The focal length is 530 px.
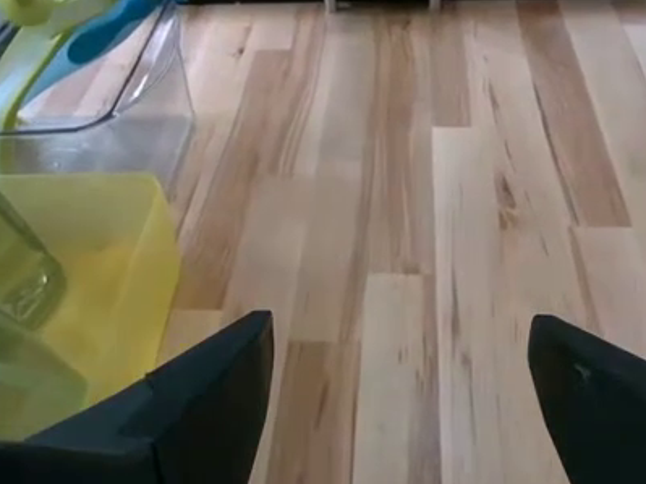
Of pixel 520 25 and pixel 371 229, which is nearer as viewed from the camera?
pixel 371 229

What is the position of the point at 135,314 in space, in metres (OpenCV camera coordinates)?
(-0.098, 0.038, 0.283)

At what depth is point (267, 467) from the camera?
26.8 cm

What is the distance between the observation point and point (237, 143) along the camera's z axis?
0.437 metres

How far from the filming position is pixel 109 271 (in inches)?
14.33

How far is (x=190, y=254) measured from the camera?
0.365 meters

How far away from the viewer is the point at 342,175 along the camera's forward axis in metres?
0.399

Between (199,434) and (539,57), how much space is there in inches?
19.61

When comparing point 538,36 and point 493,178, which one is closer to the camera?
point 493,178

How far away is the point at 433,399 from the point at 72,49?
13.45 inches

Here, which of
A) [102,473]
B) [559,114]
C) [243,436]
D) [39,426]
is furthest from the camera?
[559,114]

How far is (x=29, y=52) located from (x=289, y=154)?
19.1cm

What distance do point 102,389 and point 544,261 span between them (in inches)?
10.37

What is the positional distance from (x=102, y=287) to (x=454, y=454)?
0.244 meters

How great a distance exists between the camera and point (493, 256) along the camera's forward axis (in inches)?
13.24

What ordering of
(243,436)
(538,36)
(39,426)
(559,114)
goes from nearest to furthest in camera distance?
(243,436) < (39,426) < (559,114) < (538,36)

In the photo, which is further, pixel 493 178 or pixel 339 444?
pixel 493 178

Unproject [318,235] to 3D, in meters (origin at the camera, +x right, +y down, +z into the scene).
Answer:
(-0.003, -0.004, 0.364)

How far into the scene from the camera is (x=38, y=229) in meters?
0.361

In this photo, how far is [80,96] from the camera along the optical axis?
0.496m

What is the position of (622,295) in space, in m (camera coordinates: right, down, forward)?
(0.184, 0.033, 0.306)

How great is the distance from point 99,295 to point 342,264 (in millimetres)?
159

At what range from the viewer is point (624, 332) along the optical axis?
0.291 meters
